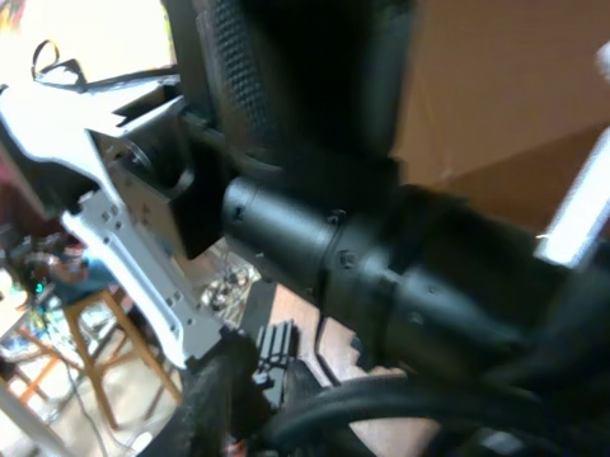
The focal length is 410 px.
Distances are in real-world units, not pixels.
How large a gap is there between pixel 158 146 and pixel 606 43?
0.89 m

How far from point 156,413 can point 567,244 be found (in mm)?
2196

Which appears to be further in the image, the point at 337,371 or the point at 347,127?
the point at 337,371

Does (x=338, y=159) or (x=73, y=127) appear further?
(x=73, y=127)

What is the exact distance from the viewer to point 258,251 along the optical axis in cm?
15.0

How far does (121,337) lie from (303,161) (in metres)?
2.42

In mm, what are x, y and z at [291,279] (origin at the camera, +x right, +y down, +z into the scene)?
(-5, 18, 145)

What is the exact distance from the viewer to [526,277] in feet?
0.37

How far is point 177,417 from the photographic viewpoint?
0.06 m

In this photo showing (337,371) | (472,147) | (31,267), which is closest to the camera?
(337,371)

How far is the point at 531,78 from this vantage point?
0.80m

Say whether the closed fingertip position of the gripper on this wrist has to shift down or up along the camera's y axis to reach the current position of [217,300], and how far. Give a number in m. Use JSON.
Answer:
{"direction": "down", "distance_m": 0.389}

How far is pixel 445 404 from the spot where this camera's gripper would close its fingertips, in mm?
39

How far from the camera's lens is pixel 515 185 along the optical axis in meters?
0.78

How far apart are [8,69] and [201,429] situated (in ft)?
9.70

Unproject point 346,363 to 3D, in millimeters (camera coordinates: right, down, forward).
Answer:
(55, 184, 571)

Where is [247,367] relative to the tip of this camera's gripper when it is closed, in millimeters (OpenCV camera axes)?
(-54, 117, 352)

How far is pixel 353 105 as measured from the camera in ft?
0.34

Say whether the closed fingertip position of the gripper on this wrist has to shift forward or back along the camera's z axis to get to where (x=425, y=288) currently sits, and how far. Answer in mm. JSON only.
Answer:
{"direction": "forward", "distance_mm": 25}

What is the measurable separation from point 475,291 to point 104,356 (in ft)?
7.91

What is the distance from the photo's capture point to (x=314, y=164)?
0.12 m

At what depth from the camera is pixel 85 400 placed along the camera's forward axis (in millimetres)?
2186

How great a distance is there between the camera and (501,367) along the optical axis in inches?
4.04

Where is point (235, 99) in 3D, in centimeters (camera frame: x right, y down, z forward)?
(-1.8, -3.4, 10.6)

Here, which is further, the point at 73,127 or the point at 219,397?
the point at 73,127

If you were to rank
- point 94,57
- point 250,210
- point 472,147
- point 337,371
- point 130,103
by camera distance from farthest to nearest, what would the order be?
1. point 94,57
2. point 472,147
3. point 337,371
4. point 130,103
5. point 250,210

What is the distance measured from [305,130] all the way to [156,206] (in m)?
0.08
